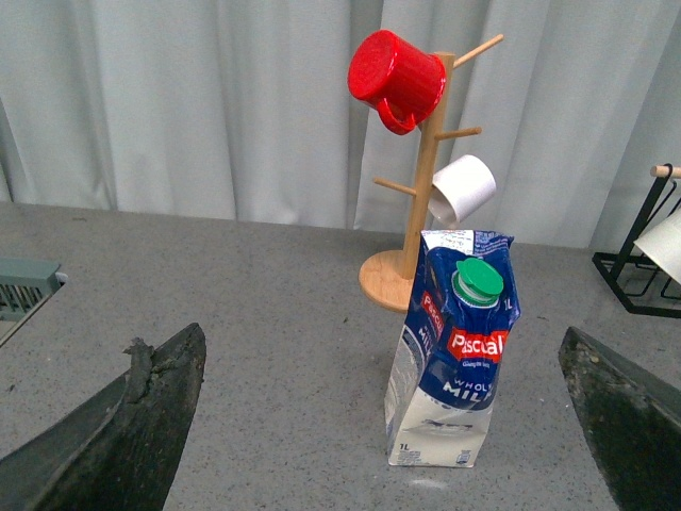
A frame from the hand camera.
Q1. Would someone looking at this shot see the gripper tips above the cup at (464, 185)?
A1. No.

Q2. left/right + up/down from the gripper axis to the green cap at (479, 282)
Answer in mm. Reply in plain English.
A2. Aligning the claw with the green cap at (479, 282) in the gripper's own frame takes 78 millimeters to the right and 79 millimeters down.

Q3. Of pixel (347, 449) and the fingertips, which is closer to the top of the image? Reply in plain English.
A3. The fingertips are closer to the top edge than pixel (347, 449).

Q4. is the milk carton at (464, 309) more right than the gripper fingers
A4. yes

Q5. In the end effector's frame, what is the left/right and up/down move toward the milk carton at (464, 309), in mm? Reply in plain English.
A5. In the end effector's frame, pointing the fingers straight at the milk carton at (464, 309) calls for a shift of 69 millimeters to the right and 94 millimeters down.

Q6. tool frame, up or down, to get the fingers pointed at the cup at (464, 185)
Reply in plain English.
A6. In the end effector's frame, pointing straight at the cup at (464, 185) requires the gripper to move down.

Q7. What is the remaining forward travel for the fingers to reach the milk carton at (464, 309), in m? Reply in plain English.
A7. The along-axis distance from the fingertips to the milk carton at (464, 309) works out to 0.141 meters.

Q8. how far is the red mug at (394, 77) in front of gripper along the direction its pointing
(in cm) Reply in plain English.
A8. The axial distance from the jaws to the red mug at (394, 77) is 33.7 centimeters.

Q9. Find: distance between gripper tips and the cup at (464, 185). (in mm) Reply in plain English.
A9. The straight-line distance between the gripper tips and the cup at (464, 185) is 440 millimeters.

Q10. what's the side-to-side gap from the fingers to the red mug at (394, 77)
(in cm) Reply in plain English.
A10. The off-center distance of the red mug at (394, 77) from the gripper centerline is 3.9 centimeters to the right.

